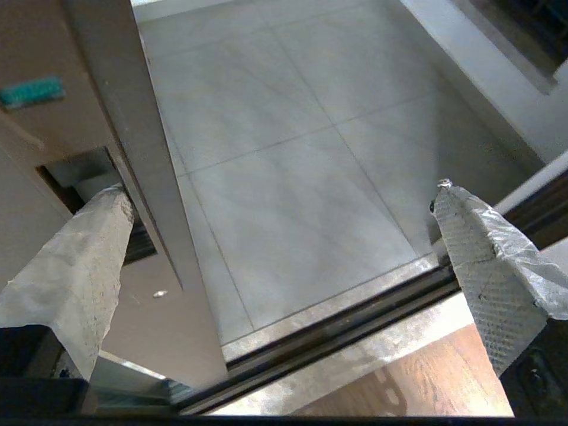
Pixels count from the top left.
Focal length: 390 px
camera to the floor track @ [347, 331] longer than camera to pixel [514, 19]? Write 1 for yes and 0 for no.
0

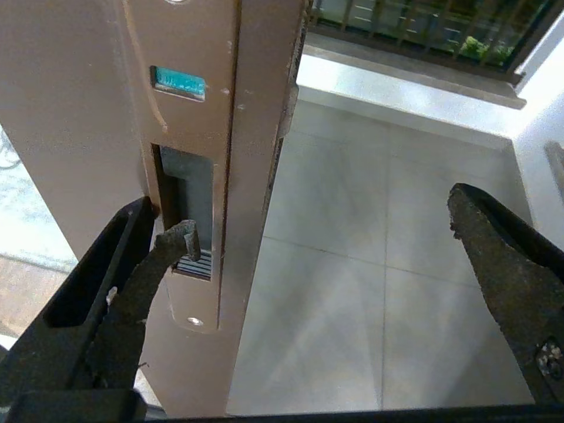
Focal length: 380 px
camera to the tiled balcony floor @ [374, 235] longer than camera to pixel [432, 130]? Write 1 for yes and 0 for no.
0

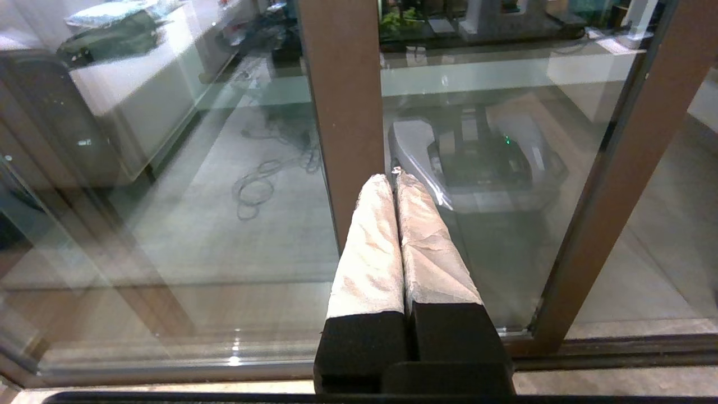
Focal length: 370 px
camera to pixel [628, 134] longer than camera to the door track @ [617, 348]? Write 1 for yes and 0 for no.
0

